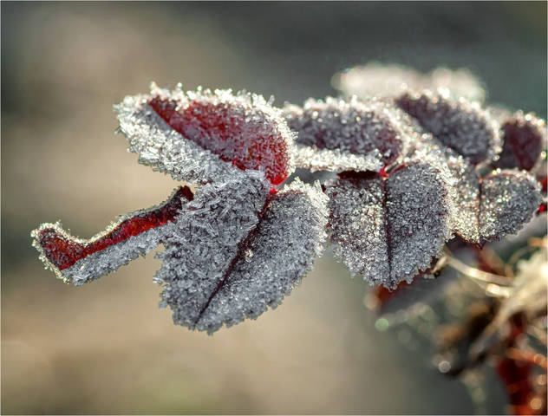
- what is distance of the red leaf seen at 116,233 to the camera
In centimetres, please.
= 8.9
- Under 3.7 centimeters from the camera, pixel 242,198? (Y/N)
= N
- Checking: how far is the central leaf midrib seen at 233,260 from my camera right now? In centimetres, please.
= 8.7
- the depth at pixel 140,140? In centimetres, please.
= 9.0
- How far would I have to move to get from pixel 52,252 to the red leaf seen at 116,233 in a straight line? In centimetres, please.
= 0.8
- What distance separates pixel 215,218 from the camera? In centimetres, please.
= 8.6
- Give me the depth of pixel 52,252. In centimetres, please.
= 8.8
